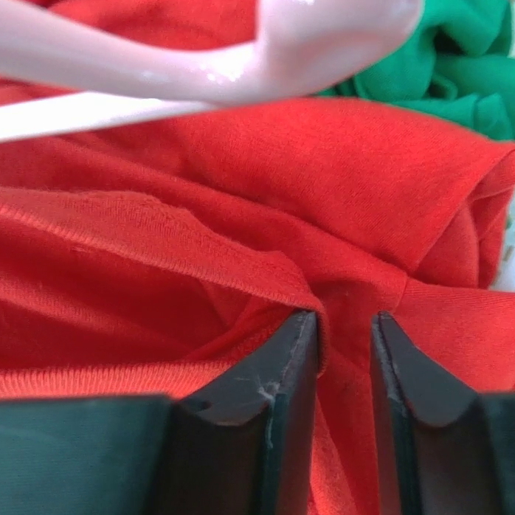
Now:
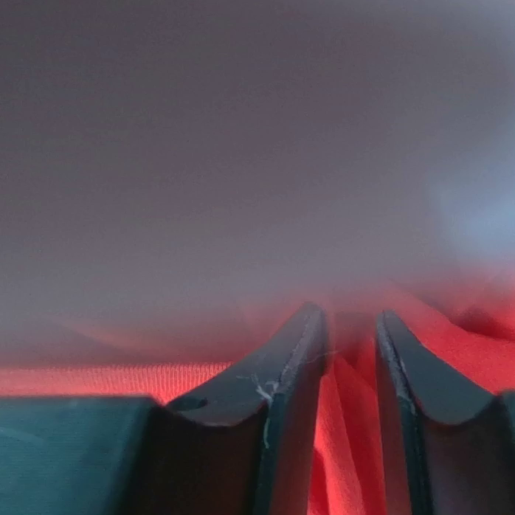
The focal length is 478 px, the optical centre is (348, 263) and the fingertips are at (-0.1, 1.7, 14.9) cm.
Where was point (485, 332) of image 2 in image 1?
[443, 282]
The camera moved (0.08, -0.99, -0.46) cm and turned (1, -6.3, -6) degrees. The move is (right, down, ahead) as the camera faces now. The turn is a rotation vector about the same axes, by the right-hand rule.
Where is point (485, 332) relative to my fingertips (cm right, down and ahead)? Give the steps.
Match in image 1: (443, 282)
Lens distortion: small
Without the rotation = (443, 282) rotated by (-1, 6.3, 6) degrees = (496, 304)
Shift in y = 304 - 332 = -28 px
Pixels from centre = 304 - 263 = 41 px
Depth = (focal length * move down - pixels from centre * move ahead) / shift = (478 * (-0.99) - 41 * (-0.46)) / (-28) = (-473.22 - (-18.86)) / (-28) = -454.36 / (-28) = 16.2 cm
Right of the camera = (x - centre x) * depth / focal length = (485 - 348) * 16.2 / 478 = 4.6 cm
Down from the camera = (y - centre y) * depth / focal length = (332 - 263) * 16.2 / 478 = 2.3 cm
From the fingertips = (right, down, depth) - fingertips = (4.6, 2.3, 16.2) - (-0.1, 1.7, 14.9) = (4.7, 0.6, 1.3) cm
Would the fingertips close on that exact spot? maybe
